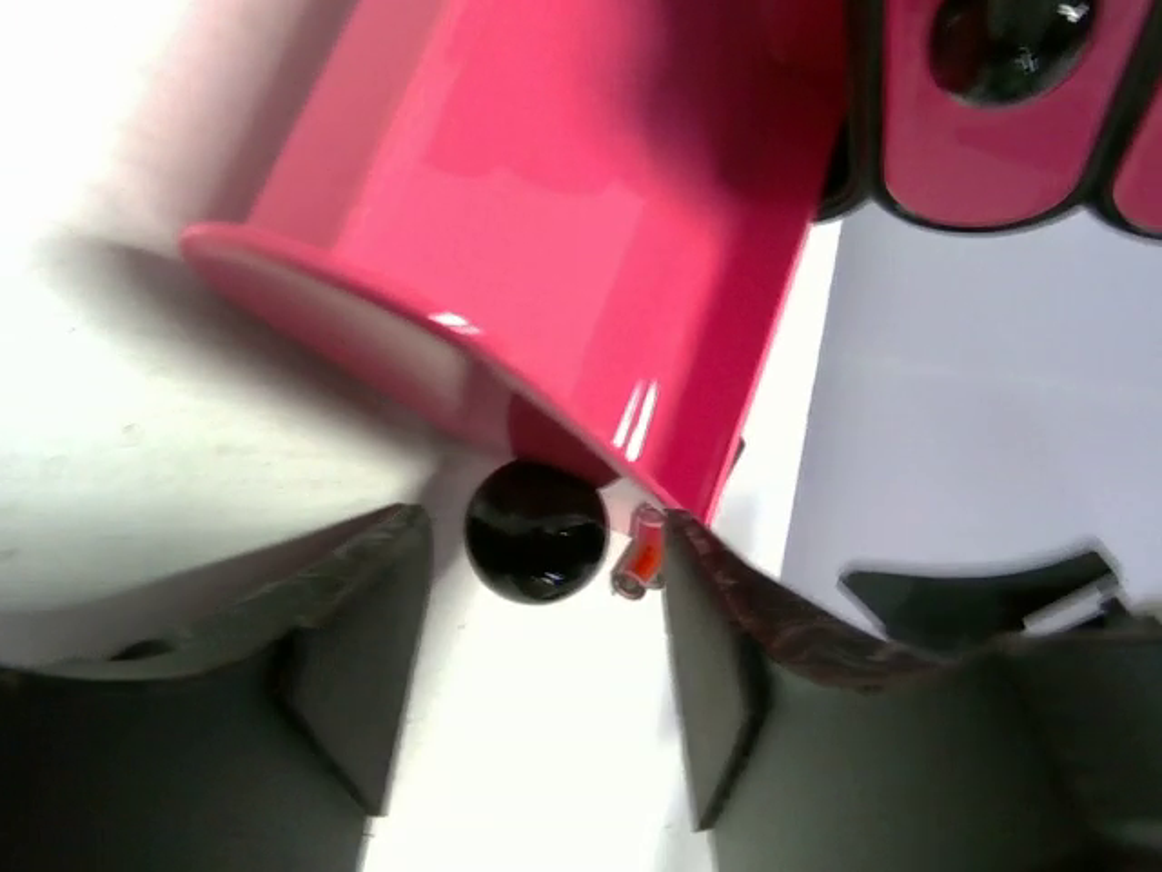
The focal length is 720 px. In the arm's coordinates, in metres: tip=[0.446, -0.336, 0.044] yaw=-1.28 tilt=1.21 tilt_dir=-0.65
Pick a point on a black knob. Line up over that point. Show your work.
Black knob: pixel (534, 525)
Going straight down, the gripper lands at: (541, 523)
Gap right in the picture ≈ -0.008 m
Gap up in the picture ≈ 0.002 m
Picture right, in the arm's axes = (cos(yaw), sin(yaw)) = (cos(-1.28), sin(-1.28)) = (0.287, -0.958)
Picture up, in the arm's axes = (-sin(yaw), cos(yaw)) = (0.958, 0.287)
Move = gap right · picture right + gap up · picture up = -0.008 · (0.287, -0.958) + 0.002 · (0.958, 0.287) = (0.000, 0.008) m
Goal = tip + move = (0.446, -0.336) + (0.000, 0.008) = (0.446, -0.328) m
Length of the move = √(0.000² + 0.008²) = 0.008 m
Lined up to begin with (within 0.02 m)? 0.008 < 0.02, so yes
